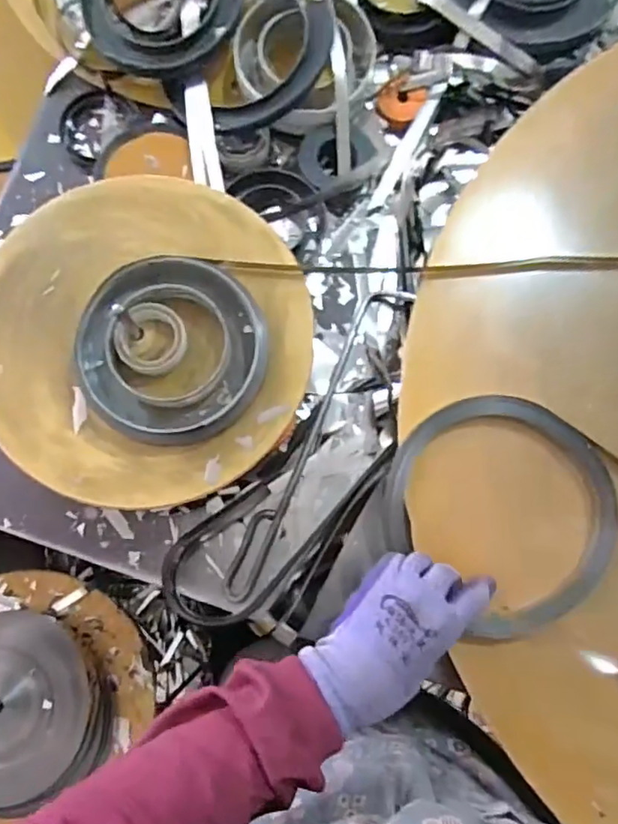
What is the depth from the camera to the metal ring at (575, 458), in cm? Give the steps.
Edges: (498, 395), (498, 643)
Actual size parallel to the image plane ≈ 19.7 cm
Size in pixels = 643 - 395 = 248 px
Focal length ≈ 580 px
Depth = focal length · actual size / size in pixels = 580 · 19.7 / 248 = 46.1 cm
